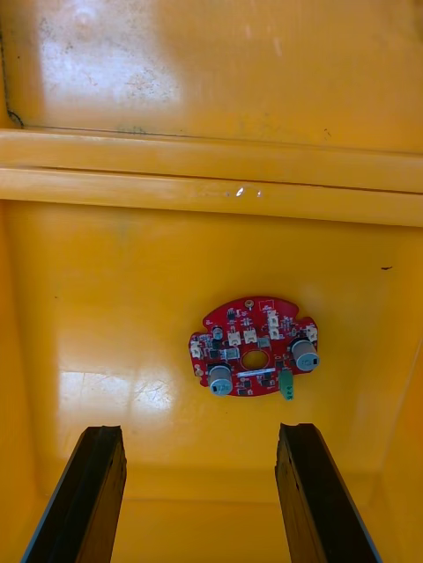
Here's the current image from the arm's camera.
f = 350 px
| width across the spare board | 0.088 m |
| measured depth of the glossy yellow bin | 0.157 m |
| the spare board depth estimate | 0.249 m |
